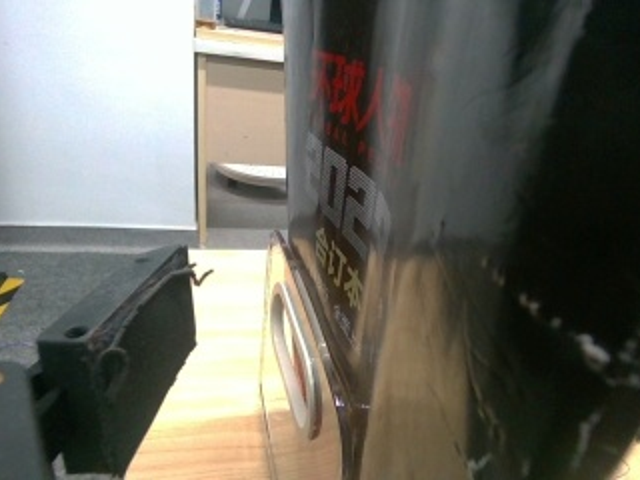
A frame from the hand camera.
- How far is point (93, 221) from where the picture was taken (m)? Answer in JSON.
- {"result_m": 1.539}
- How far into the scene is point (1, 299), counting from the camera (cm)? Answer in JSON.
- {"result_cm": 127.0}
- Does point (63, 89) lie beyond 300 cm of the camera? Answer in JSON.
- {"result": false}
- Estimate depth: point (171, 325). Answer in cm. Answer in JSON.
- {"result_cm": 8.7}
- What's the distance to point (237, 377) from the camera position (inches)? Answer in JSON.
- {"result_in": 13.0}
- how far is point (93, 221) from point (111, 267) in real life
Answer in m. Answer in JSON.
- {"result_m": 0.195}
